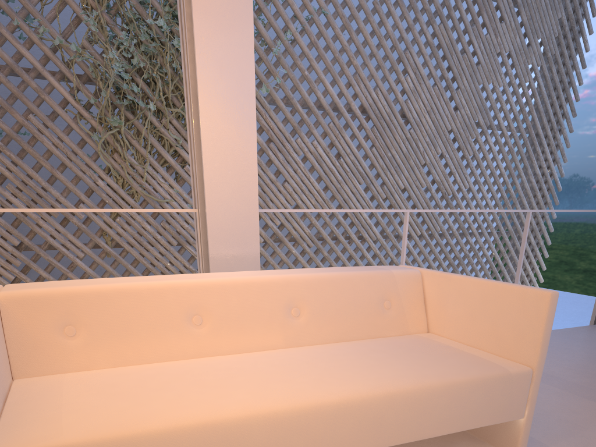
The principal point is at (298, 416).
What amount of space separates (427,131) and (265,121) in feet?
4.11

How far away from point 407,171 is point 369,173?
0.35 meters

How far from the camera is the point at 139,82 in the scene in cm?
242

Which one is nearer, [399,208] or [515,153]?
[399,208]

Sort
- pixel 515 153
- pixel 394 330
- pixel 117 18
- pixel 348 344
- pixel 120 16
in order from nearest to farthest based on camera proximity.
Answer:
pixel 348 344, pixel 394 330, pixel 120 16, pixel 117 18, pixel 515 153

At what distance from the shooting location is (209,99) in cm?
119

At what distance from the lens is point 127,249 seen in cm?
266

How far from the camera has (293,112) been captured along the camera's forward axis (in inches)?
114

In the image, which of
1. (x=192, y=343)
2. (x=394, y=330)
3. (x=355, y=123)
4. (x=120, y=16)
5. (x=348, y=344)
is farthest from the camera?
(x=355, y=123)

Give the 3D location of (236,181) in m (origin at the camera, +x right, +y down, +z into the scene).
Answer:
(-0.17, -0.63, 1.29)

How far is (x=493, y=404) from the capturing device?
92 centimetres

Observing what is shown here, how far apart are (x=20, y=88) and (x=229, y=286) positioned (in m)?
2.11

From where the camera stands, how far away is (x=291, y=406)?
29.8 inches

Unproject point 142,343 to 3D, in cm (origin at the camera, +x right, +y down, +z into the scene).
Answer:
(-31, -14, 95)

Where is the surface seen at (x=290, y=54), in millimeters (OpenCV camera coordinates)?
(-42, -2066, 2735)

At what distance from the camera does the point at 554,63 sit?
381 centimetres

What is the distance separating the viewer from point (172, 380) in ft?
2.71

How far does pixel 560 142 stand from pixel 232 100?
3962mm

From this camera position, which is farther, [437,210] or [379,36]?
[379,36]

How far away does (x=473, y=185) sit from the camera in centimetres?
372

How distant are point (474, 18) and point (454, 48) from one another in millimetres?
237

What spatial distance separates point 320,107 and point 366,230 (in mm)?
810

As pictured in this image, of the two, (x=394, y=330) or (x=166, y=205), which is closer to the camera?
(x=394, y=330)
